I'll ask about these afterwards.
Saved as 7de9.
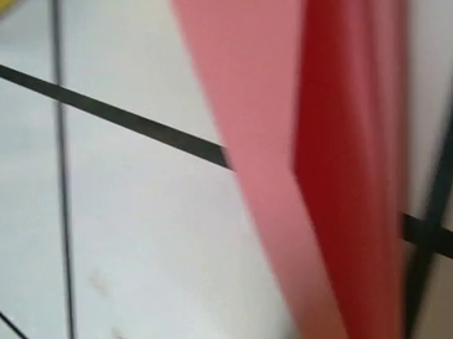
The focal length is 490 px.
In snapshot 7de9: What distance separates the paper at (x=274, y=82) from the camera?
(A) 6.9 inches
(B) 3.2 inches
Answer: B
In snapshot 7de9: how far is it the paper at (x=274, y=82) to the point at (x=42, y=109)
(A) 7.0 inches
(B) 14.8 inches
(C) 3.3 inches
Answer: C
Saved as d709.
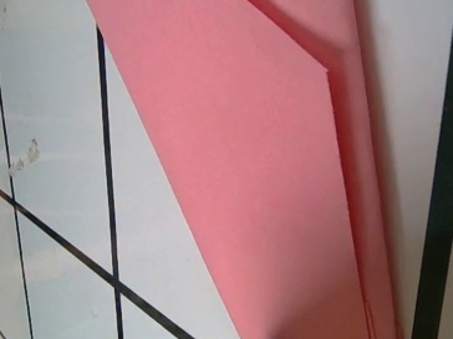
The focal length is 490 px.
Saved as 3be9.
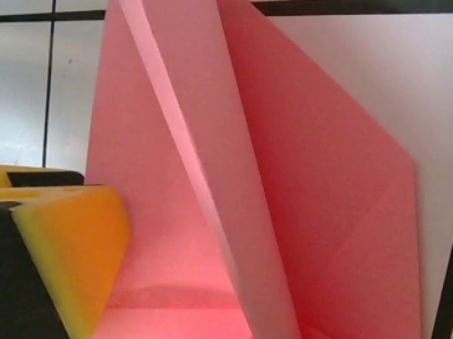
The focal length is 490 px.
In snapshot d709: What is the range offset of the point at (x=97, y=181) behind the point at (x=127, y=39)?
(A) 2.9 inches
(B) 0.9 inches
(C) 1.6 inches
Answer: C
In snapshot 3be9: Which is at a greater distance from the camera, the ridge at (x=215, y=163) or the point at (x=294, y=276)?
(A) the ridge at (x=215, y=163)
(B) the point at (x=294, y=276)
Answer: B
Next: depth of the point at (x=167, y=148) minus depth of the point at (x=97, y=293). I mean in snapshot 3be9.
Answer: 0.9 inches
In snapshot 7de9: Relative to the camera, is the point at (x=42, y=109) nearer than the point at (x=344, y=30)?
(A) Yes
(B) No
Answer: B
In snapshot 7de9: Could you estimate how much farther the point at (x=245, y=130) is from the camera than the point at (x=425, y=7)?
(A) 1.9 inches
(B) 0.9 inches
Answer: B
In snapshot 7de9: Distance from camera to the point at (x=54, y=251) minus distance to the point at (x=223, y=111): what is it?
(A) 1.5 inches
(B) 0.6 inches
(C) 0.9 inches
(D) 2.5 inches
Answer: D
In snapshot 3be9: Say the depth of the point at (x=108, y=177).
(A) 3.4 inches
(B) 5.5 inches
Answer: B
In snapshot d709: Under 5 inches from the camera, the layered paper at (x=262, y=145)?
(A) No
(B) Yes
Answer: B
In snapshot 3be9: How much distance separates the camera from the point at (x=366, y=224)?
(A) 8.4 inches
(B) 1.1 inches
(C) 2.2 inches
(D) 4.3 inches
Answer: D
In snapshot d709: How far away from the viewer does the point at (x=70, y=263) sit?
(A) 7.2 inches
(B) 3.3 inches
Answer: A
